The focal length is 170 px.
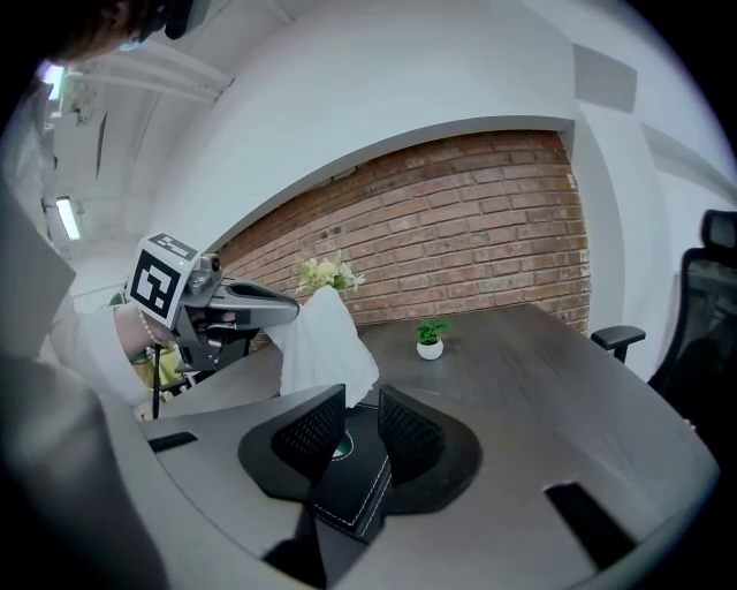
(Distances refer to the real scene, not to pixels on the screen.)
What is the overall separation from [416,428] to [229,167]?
130.0cm

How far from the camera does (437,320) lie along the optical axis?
62.7 cm

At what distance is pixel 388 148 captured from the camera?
0.508 m

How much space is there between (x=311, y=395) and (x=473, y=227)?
27.71 inches

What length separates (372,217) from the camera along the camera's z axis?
665 millimetres

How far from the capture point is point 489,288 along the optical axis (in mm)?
580

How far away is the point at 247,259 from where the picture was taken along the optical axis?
0.954 meters

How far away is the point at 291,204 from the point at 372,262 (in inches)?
20.09

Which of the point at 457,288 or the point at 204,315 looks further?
the point at 457,288

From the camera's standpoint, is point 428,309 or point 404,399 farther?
point 428,309

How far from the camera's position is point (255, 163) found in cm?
63.6

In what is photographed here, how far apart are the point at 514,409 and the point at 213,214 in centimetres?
149.8

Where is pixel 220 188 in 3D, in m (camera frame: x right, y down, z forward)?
(-0.871, -0.661, 0.748)

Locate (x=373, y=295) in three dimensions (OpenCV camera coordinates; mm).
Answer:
(30, -15, 742)

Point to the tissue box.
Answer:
(352,477)

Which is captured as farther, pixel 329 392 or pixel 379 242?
pixel 379 242

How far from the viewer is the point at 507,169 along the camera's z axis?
1.479 ft

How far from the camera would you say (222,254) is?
3.390 ft
